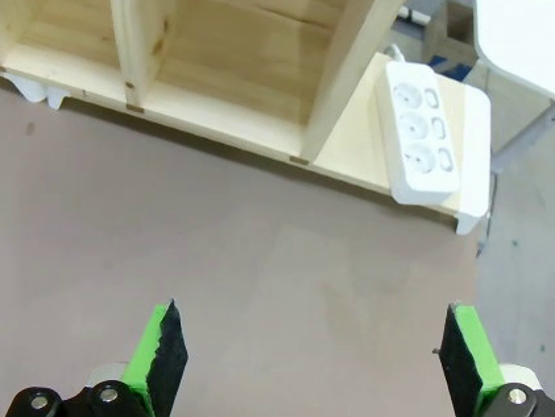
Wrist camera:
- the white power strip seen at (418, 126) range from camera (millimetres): 530
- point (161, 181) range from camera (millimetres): 546
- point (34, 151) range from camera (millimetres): 528
